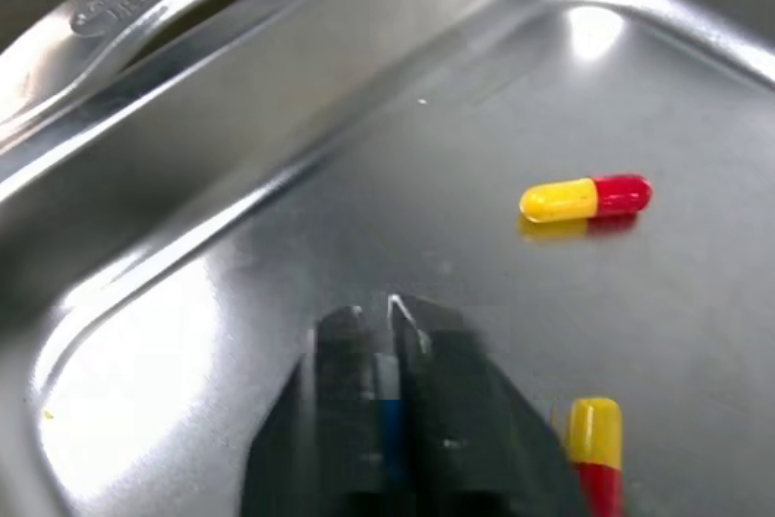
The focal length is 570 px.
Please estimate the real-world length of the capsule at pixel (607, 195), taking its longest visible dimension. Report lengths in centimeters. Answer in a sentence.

The length of the capsule at pixel (607, 195) is about 2.5 cm.

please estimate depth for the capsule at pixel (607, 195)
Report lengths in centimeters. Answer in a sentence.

The z-distance from the camera to the capsule at pixel (607, 195) is 11.1 cm.

